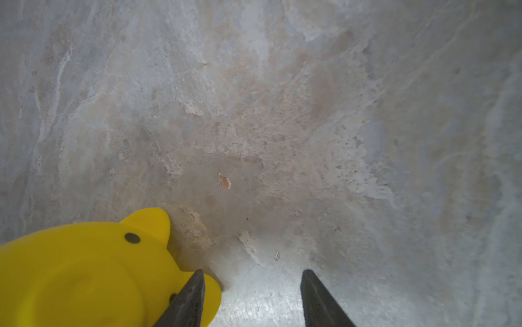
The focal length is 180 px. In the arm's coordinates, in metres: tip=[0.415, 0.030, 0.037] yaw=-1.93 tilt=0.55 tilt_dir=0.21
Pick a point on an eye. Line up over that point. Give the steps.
Eye: pixel (131, 238)
Spot straight below the gripper: (265, 258)
Offset right in the picture ≈ -0.071 m
Offset up in the picture ≈ 0.015 m
Picture right, in the arm's axes = (cos(yaw), sin(yaw)) = (cos(-1.93), sin(-1.93)) = (-0.352, -0.936)
Picture up, in the arm's axes = (-sin(yaw), cos(yaw)) = (0.936, -0.352)
Move = offset right × picture right + offset up × picture up = -0.071 × (-0.352, -0.936) + 0.015 × (0.936, -0.352) = (0.039, 0.061) m
New position = tip + move = (0.415, 0.030) + (0.039, 0.061) = (0.454, 0.091) m
Length of the move = √(0.039² + 0.061²) = 0.072 m
Already lined up (within 0.02 m)? 0.072 ≥ 0.02, so no
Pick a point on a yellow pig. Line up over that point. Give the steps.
Yellow pig: pixel (84, 268)
Spot straight below the gripper: (265, 258)
Offset right in the picture ≈ -0.070 m
Offset up in the picture ≈ 0.010 m (measured parallel to the ground, though from here the point appears below the landing spot)
Picture right, in the arm's axes = (cos(yaw), sin(yaw)) = (cos(-1.93), sin(-1.93)) = (-0.352, -0.936)
Picture up, in the arm's axes = (-sin(yaw), cos(yaw)) = (0.936, -0.352)
Move = offset right × picture right + offset up × picture up = -0.070 × (-0.352, -0.936) + 0.010 × (0.936, -0.352) = (0.034, 0.062) m
New position = tip + move = (0.415, 0.030) + (0.034, 0.062) = (0.449, 0.092) m
Length of the move = √(0.034² + 0.062²) = 0.071 m
Already lined up (within 0.02 m)? 0.071 ≥ 0.02, so no
